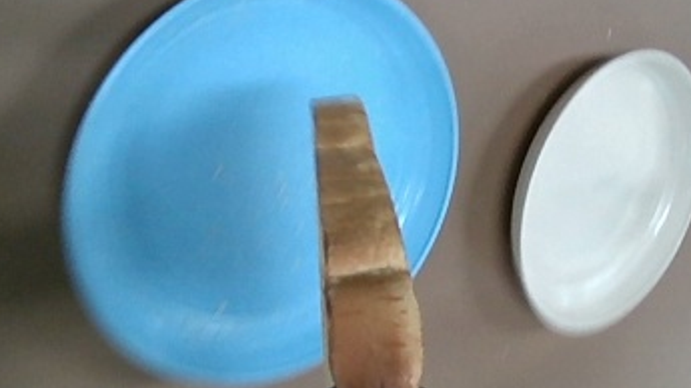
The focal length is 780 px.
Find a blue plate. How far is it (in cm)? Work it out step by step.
Pixel: (187, 203)
Edge pixels: (98, 324), (417, 18)
Apparent size = √((417 - 98)² + (324 - 18)²) = 442 px
Actual size ≈ 20.4 cm
Depth = focal length · actual size / apparent size = 780 · 20.4 / 442 = 36.0 cm
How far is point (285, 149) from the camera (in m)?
0.376
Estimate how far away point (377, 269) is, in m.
0.148
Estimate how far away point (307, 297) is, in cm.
40.3
